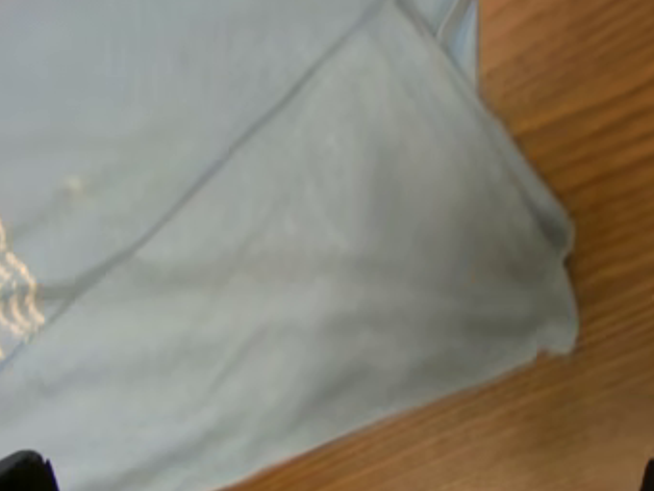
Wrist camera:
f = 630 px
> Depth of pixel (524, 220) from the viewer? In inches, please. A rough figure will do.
10 in
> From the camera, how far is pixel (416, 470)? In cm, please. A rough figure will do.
27 cm
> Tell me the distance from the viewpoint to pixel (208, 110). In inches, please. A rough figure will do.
10 in
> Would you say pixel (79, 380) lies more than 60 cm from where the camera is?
no
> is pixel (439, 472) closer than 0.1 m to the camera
no
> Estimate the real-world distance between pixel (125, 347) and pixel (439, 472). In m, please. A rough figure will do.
0.15 m
